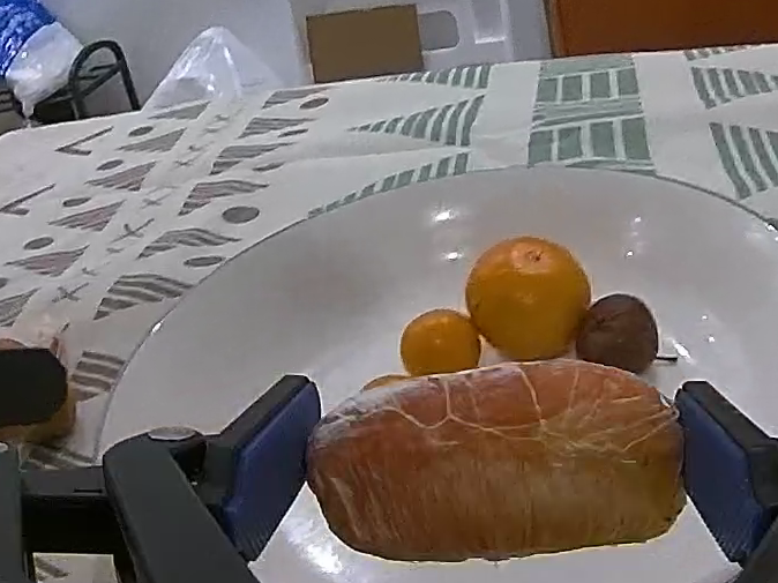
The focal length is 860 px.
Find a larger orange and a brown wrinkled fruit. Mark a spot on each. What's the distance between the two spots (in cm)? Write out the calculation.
Larger orange: pixel (529, 288), depth ≈ 25.8 cm
Brown wrinkled fruit: pixel (619, 334), depth ≈ 24.6 cm
Gap across the image ≈ 2.9 cm
Depth gap = 25.8 − 24.6 = 1.2 cm
Distance = √(gap across the image² + depth gap²) = √(2.9² + 1.2²) = 3.1 cm
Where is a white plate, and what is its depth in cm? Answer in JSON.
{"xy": [323, 298], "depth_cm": 29.2}
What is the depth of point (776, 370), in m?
0.217
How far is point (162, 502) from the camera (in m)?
0.077
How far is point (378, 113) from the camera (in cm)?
48.6
